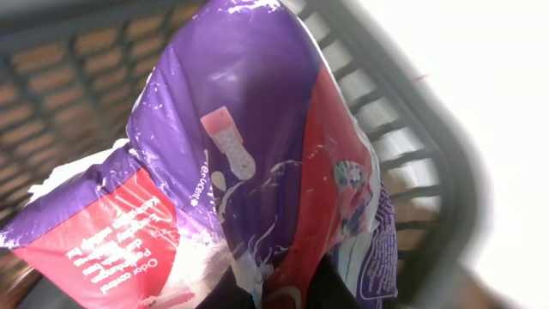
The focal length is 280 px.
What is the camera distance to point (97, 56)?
0.20 m

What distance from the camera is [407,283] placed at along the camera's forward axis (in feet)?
0.67

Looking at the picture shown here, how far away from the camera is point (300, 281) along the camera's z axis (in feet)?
0.21

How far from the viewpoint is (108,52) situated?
8.13 inches

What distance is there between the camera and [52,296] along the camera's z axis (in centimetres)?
29.6

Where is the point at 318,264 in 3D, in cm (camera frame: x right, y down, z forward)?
(1.0, 2.7, 6.9)

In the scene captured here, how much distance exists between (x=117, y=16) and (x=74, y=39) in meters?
0.03

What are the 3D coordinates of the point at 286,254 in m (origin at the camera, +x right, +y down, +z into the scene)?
(0.002, 0.025, 0.070)

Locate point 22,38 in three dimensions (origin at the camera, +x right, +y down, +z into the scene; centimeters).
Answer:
(-15.2, -7.0, 16.5)

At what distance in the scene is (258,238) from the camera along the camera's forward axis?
0.07 metres

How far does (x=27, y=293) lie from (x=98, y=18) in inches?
11.58

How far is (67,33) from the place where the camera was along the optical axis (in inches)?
7.01

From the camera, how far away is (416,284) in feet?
0.66

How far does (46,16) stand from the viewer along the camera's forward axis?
0.17 metres
